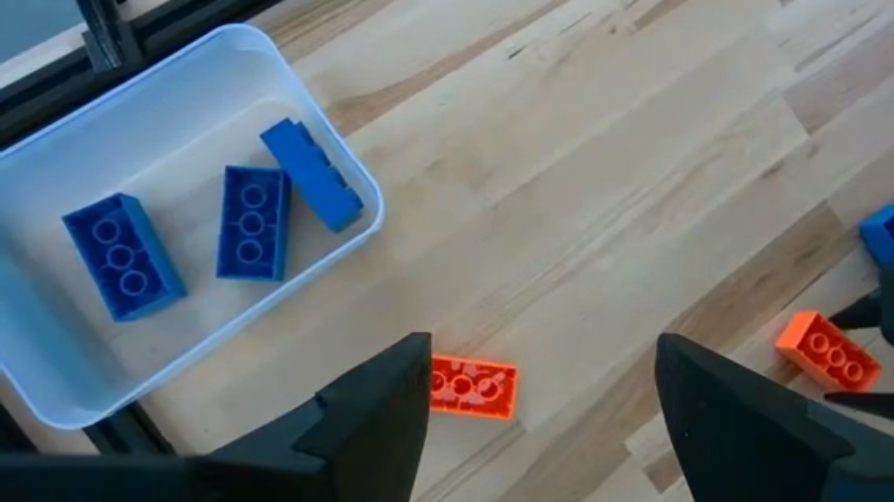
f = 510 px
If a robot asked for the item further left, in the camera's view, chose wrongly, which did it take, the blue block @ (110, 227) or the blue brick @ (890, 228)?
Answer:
the blue brick
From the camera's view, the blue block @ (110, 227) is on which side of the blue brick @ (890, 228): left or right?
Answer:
left
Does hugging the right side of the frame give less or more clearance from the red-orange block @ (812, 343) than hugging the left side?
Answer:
less
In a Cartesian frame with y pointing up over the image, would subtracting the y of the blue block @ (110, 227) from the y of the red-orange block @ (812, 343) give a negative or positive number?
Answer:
negative
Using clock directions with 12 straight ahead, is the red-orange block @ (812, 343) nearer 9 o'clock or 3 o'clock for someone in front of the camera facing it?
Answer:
9 o'clock
